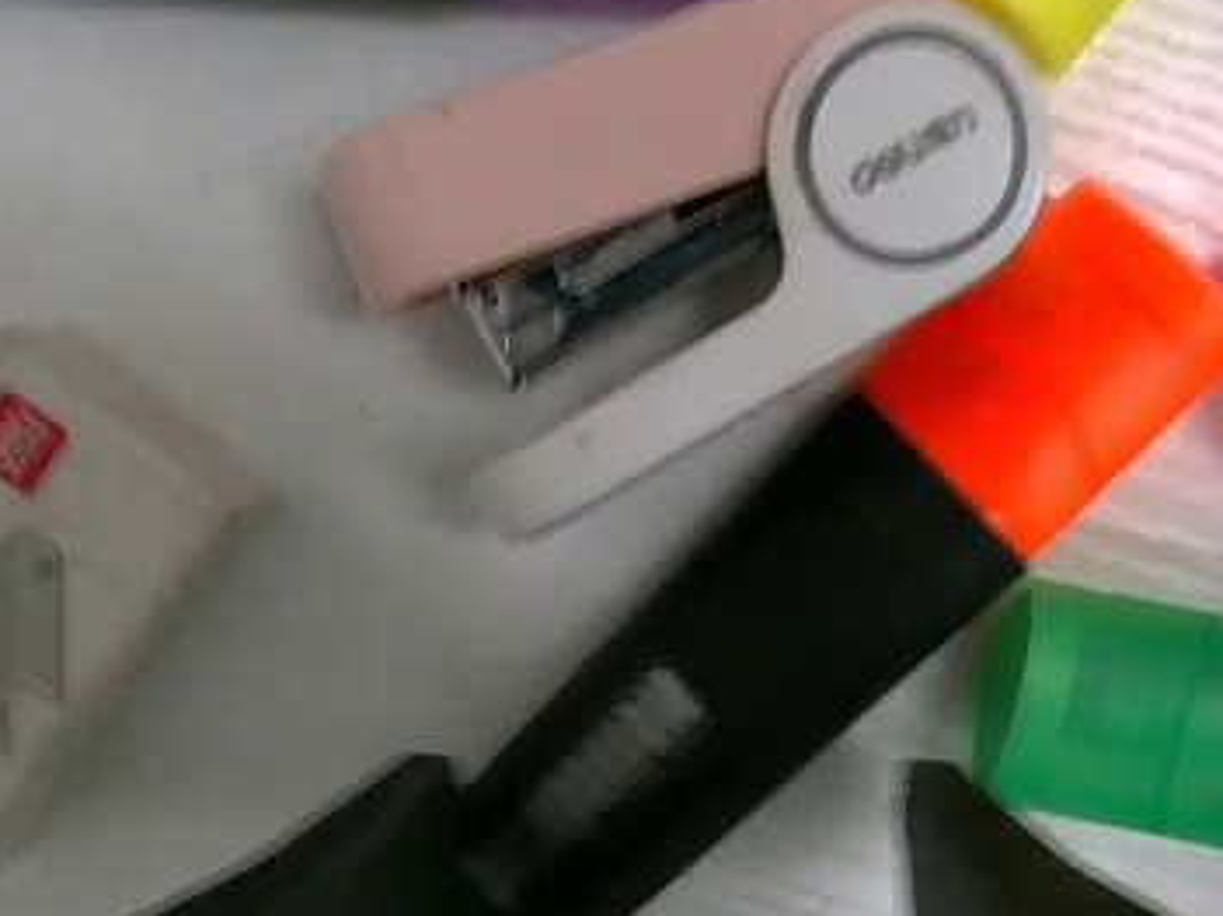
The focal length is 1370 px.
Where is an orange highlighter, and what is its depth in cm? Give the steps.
Location: (1005, 409)
Edges: (741, 505), (906, 675)
Size in the image = sqrt((906 - 741)^2 + (675 - 505)^2) = 237 px
Physical size ≈ 2.5 cm
Depth = focal length * physical size / size in the image = 1370 * 2.5 / 237 = 14.5 cm
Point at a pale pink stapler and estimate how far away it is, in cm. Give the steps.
Location: (834, 120)
Edges: (475, 319), (995, 29)
Size in the image = sqrt((995 - 475)^2 + (319 - 29)^2) = 595 px
Physical size ≈ 5.4 cm
Depth = focal length * physical size / size in the image = 1370 * 5.4 / 595 = 12.4 cm
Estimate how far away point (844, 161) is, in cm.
12.3
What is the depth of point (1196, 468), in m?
0.16
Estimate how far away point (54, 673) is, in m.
0.14
